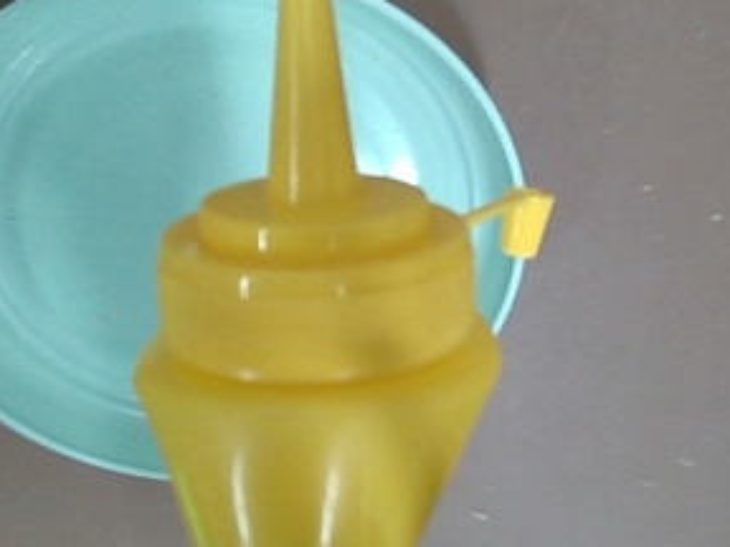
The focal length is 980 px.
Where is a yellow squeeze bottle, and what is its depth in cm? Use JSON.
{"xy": [318, 370], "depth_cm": 10.3}
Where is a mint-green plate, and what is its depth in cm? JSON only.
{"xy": [77, 125], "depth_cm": 29.7}
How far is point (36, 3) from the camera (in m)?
0.26
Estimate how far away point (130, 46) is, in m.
0.28
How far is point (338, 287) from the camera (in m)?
0.10
